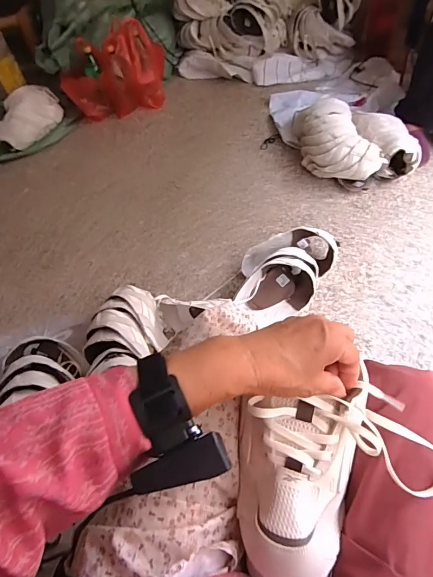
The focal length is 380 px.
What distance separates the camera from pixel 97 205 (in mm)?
1226

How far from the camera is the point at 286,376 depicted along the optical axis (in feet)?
0.964

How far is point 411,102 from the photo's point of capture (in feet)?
4.034

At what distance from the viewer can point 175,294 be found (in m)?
1.013

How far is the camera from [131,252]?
3.612ft

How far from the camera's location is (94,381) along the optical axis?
0.877 ft

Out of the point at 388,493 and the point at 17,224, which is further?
the point at 17,224

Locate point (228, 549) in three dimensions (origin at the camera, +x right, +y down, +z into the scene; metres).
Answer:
(0.010, 0.236, 0.339)

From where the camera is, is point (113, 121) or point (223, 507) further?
point (113, 121)

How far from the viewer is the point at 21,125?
4.528 feet

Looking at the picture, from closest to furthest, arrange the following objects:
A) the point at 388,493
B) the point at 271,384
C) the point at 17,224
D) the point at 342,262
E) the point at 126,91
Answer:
the point at 271,384 < the point at 388,493 < the point at 342,262 < the point at 17,224 < the point at 126,91

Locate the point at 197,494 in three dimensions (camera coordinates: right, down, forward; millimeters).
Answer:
(-18, 198, 361)

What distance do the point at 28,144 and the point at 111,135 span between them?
0.306 meters

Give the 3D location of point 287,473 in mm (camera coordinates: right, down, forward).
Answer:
(66, 171, 347)

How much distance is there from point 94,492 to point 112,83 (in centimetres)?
153.4

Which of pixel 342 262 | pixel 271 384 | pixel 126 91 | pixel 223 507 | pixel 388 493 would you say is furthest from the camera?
pixel 126 91

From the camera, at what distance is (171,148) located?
136.5cm

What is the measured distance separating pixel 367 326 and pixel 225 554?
0.662 metres

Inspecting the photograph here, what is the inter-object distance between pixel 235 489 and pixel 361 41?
1.849 m

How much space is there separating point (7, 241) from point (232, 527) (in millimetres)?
1100

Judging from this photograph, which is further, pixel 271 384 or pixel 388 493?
pixel 388 493

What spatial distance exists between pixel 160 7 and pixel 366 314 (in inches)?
60.44

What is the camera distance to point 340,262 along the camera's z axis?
3.310 ft
